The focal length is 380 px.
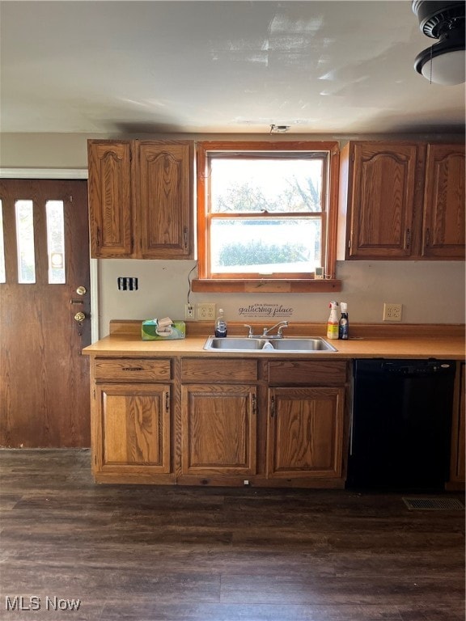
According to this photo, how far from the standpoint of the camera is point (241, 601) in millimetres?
1578

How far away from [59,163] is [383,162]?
87.5 inches

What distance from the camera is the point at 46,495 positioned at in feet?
7.59

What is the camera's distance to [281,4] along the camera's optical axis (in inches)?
53.2

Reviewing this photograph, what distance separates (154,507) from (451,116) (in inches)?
118

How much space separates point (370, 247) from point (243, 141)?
46.0 inches

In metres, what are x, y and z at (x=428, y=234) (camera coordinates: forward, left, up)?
(2.44, -1.26, 0.49)

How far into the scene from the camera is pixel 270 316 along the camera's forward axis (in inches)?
111

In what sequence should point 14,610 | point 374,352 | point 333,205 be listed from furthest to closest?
point 333,205 > point 374,352 > point 14,610

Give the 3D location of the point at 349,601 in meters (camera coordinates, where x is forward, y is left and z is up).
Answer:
(1.59, -0.49, -1.22)

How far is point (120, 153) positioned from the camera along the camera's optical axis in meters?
2.43

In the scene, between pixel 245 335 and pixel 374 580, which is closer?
pixel 374 580

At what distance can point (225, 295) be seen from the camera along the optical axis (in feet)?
9.20

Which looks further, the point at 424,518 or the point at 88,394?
the point at 88,394

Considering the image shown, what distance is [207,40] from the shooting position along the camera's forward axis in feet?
5.11

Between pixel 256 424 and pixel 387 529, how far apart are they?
0.88 metres

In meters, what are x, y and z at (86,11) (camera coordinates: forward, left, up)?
(1.39, 0.54, 1.10)

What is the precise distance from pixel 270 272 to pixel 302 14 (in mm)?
1640

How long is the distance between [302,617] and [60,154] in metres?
3.04

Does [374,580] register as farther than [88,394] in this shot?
No

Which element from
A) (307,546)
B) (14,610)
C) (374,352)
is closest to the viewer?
(14,610)

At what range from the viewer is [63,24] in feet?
4.81

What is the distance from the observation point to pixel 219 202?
2805 mm
